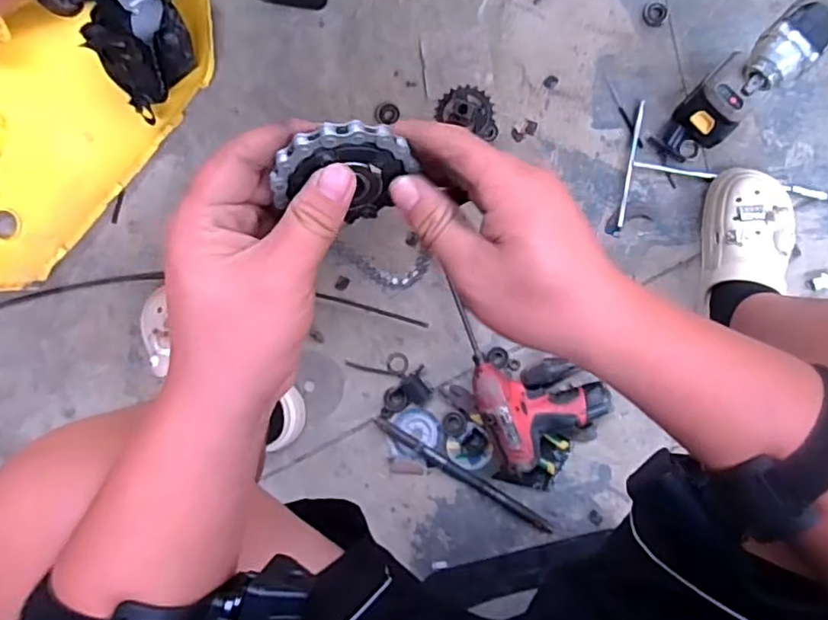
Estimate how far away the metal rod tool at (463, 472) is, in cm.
83.9
